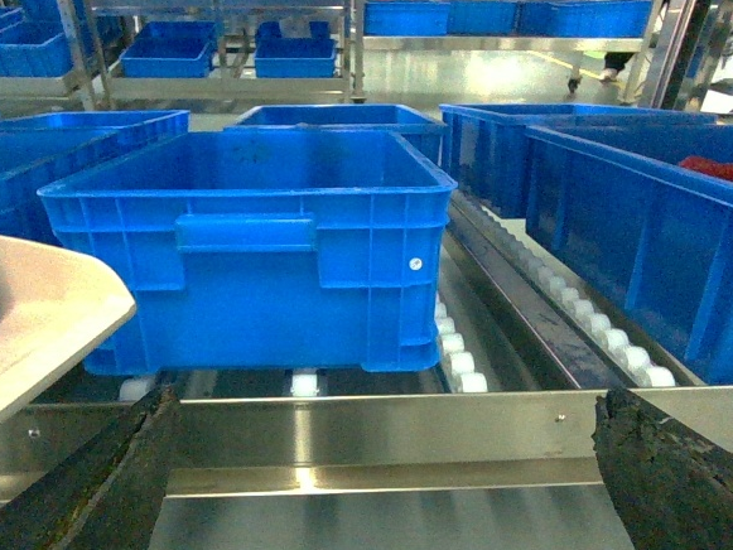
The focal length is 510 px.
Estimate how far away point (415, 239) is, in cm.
39.6
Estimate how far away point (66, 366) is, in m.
0.258
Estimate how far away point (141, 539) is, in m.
0.085
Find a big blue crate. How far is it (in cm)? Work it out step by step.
Pixel: (263, 249)
Edges: (91, 253), (437, 249)
Apparent size = sqrt((437 - 91)**2 + (253 - 249)**2) = 346 px
True size ~ 27.3 cm
Distance from the camera = focal length * true size / apparent size = 510 * 27.3 / 346 = 40.2 cm
